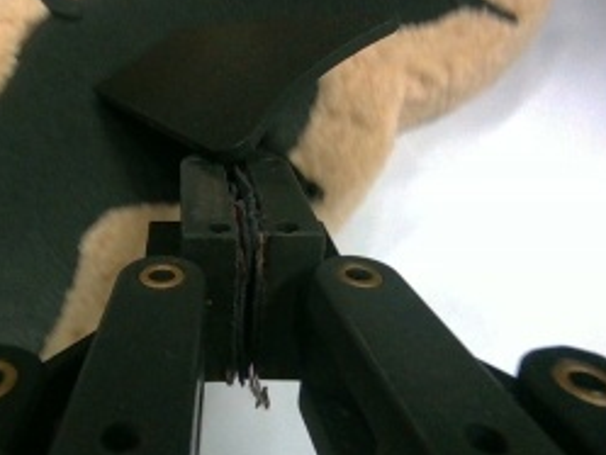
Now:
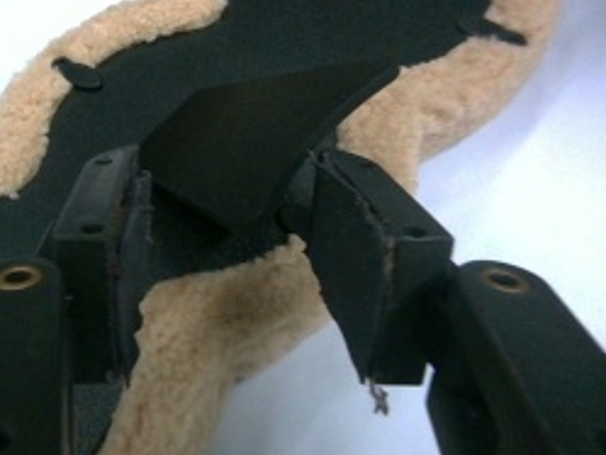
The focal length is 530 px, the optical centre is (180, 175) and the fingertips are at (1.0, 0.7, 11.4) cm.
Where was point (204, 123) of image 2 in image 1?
[185, 58]
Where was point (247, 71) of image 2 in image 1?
[234, 16]
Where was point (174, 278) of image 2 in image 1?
[129, 206]
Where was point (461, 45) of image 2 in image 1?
[452, 13]
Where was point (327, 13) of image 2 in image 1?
out of view
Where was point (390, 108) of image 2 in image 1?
[375, 65]
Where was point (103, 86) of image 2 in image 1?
[83, 16]
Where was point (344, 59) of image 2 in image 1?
[335, 14]
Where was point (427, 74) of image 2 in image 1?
[415, 36]
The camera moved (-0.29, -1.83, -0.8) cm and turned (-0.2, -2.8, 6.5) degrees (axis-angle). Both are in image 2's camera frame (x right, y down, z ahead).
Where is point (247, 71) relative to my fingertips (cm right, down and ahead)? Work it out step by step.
Same point in image 1: (234, 16)
Lens distortion: small
With the camera's turn undone = (234, 16) rotated by (0.2, 2.8, -6.5) degrees = (242, 7)
Shift in y = 7 - 71 = -64 px
Pixels from centre = 7 - 175 = -168 px
Depth = (focal length × move down - pixels from centre × move ahead) / shift = (530 × (-1.83) - (-168) × (-0.8)) / (-64) = (-969.9 - 134.4) / (-64) = -1104.3 / (-64) = 17.3 cm
Right of the camera = (x - centre x) × depth / focal length = (247 - 180) × 17.3 / 530 = 2.2 cm
Down from the camera = (y - centre y) × depth / focal length = (71 - 175) × 17.3 / 530 = -3.4 cm
From the fingertips = (right, down, depth) - fingertips = (2.2, -3.4, 17.3) - (1.0, 0.7, 11.4) = (1.2, -4.1, 5.9) cm
If I closed now, would that point be between the fingertips? no
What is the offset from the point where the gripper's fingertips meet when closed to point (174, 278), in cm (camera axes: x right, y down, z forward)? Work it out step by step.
Same point in image 1: (129, 206)
Lens distortion: small
With the camera's turn undone = (129, 206) rotated by (0.2, 2.8, -6.5) degrees = (159, 208)
Shift in y = 208 - 278 = -70 px
Pixels from centre = 208 - 175 = 33 px
Depth = (focal length × move down - pixels from centre × move ahead) / shift = (530 × (-1.83) - 33 × (-0.8)) / (-70) = (-969.9 - (-26.4)) / (-70) = -943.5 / (-70) = 13.5 cm
Right of the camera = (x - centre x) × depth / focal length = (174 - 180) × 13.5 / 530 = -0.2 cm
Down from the camera = (y - centre y) × depth / focal length = (278 - 175) × 13.5 / 530 = 2.6 cm
From the fingertips = (right, down, depth) - fingertips = (-0.2, 2.6, 13.5) - (1.0, 0.7, 11.4) = (-1.2, 1.9, 2.1) cm
If I closed now, would that point be between the fingertips? no
